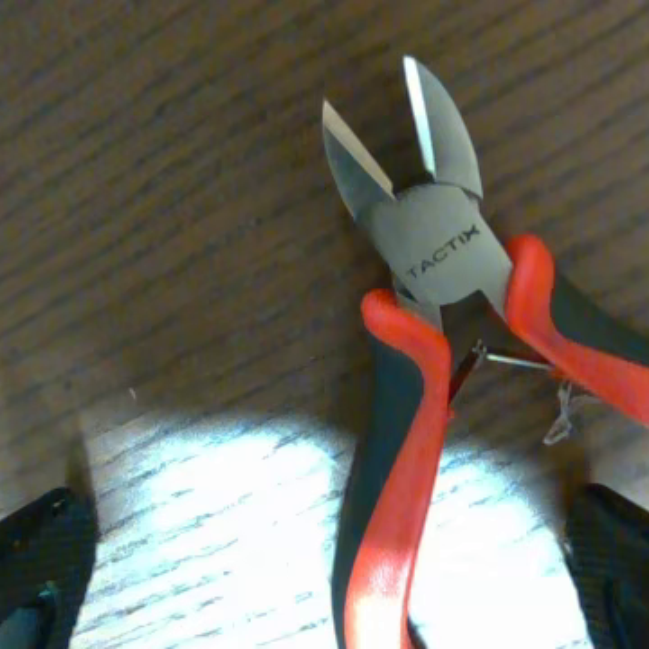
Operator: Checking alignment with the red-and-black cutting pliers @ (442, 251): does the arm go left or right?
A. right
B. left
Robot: A. right
